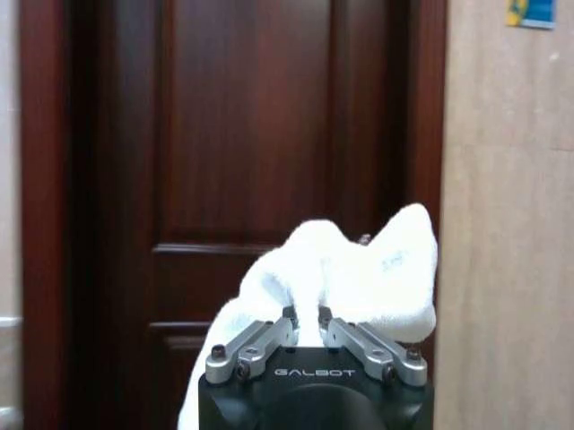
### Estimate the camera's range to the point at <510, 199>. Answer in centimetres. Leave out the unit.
68.4

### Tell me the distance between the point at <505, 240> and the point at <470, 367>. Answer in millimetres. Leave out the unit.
240

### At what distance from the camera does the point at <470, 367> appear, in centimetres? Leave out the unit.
68.2

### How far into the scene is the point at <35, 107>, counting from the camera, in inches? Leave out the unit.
21.2

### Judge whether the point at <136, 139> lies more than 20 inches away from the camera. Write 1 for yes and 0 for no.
1

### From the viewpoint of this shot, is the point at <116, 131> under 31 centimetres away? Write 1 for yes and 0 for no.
0

